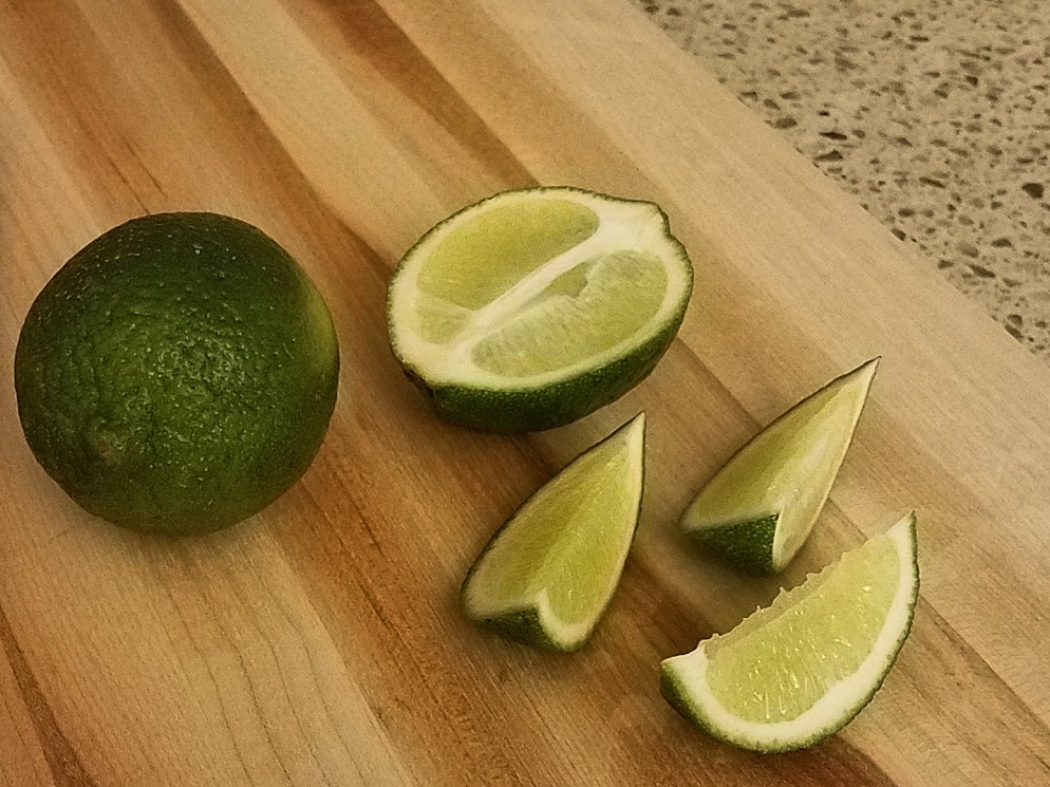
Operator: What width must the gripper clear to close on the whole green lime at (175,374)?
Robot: 2.2 inches.
